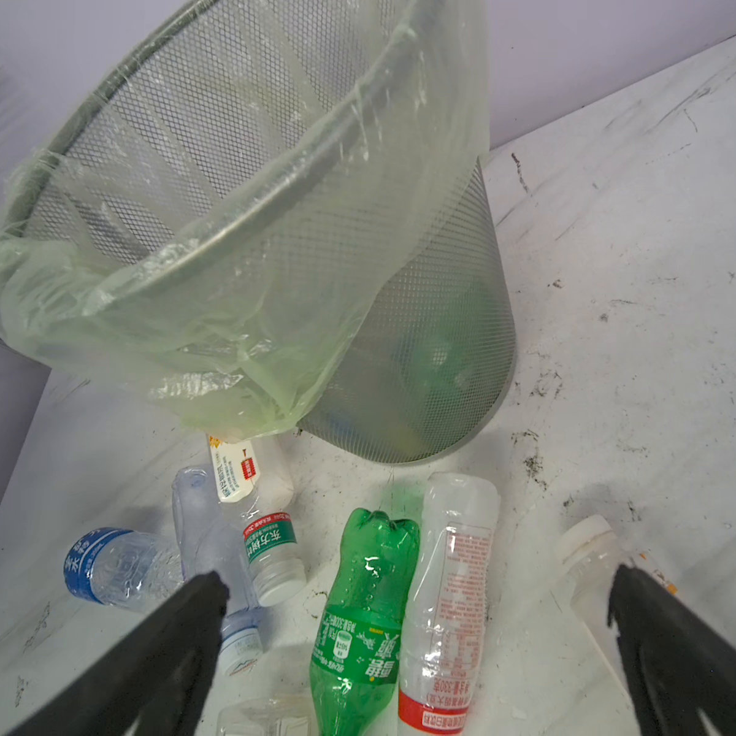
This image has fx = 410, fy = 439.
Question: Robot: what's my move to the green bottle in my own frame, on all axes (cm)? Return JSON. Use signs: + is left and up and forward.
Answer: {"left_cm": 4.0, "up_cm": -19.6, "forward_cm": 10.5}

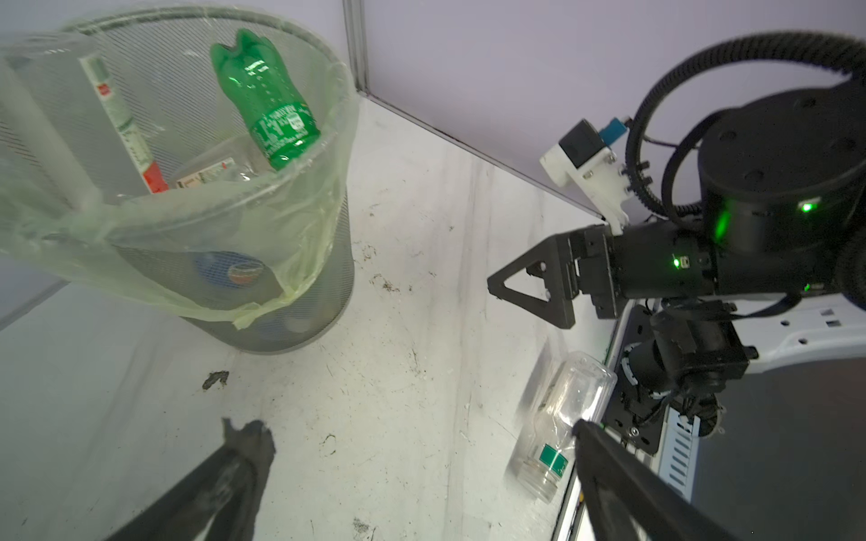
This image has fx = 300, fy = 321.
Question: Robot: what's my move to the green bottle in my own frame, on all axes (cm)? Return JSON. Positive means left and up and forward.
Answer: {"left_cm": 15.3, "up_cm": 10.4, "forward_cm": 25.0}

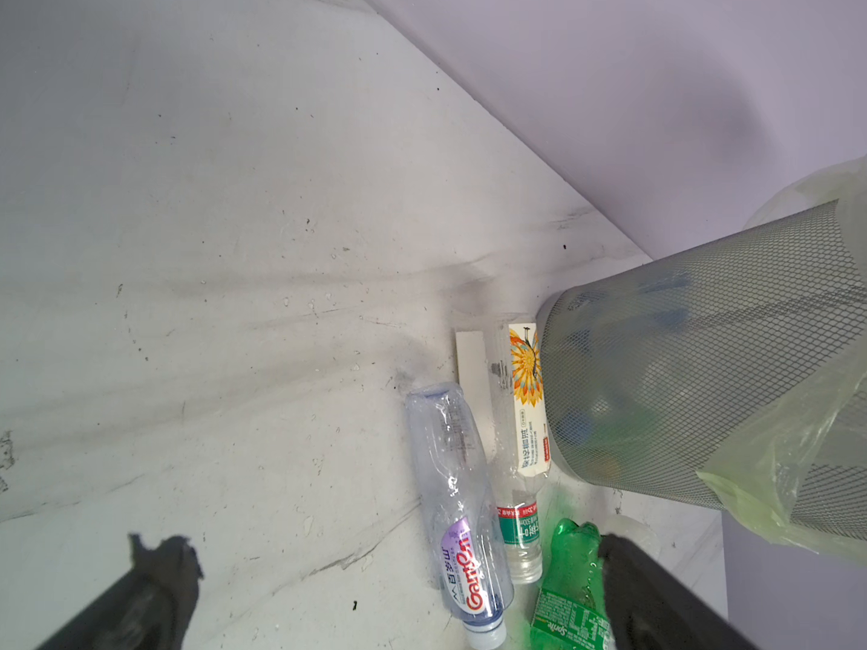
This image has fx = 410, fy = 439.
Question: Robot: what's my move to the green bottle in my own frame, on all axes (cm)? Return JSON. Positive means left and up and forward.
Answer: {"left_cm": -14.3, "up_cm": -28.1, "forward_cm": 13.8}

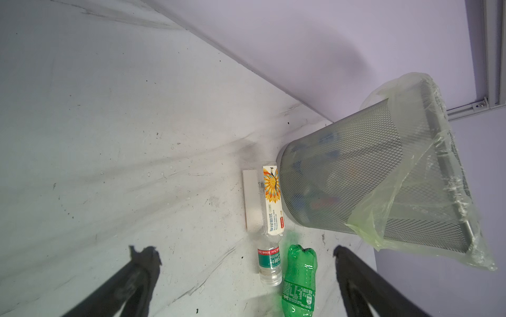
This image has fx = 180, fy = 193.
Question: Robot: what's my move to the sunflower-labelled bottle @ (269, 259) in my own frame, on all axes (cm)? Return JSON. Count left and up and forward as positive.
Answer: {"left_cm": -3.6, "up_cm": -20.5, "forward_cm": 14.0}

